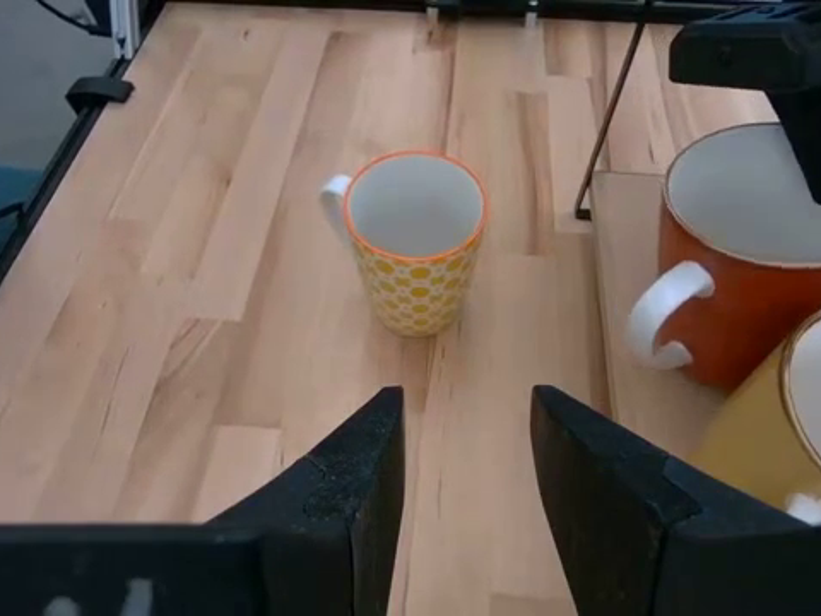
The left-right offset of the orange mug seen at (755, 291) with respect to the end effector is 13.5 cm to the right.
Relative to my fingers, the yellow-patterned mug seen at (404, 207) is on my left.
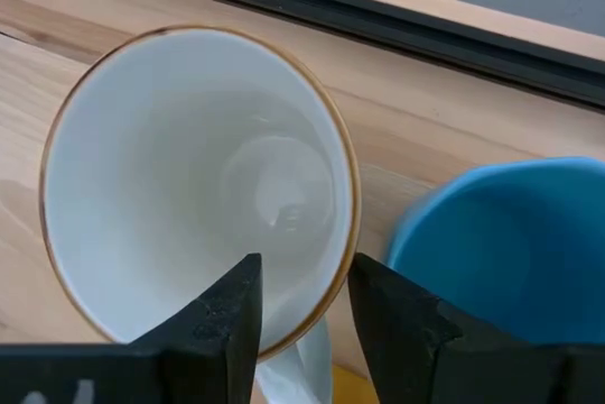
The left-right offset of the handle with respect to the end effector is 0.5 cm to the left.
Relative to my fingers, the blue mug is on my right.
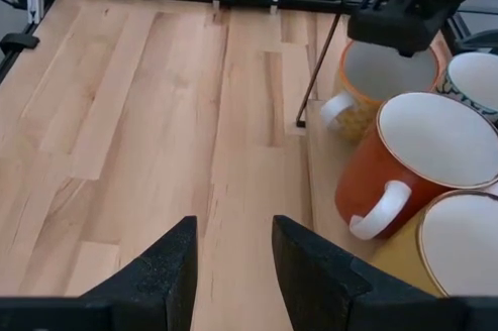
The left-right offset of the yellow-patterned mug seen at (379, 74) with respect to the end effector is 17.2 cm to the right.
Relative to my fingers, the orange mug seen at (430, 150) is on my right.
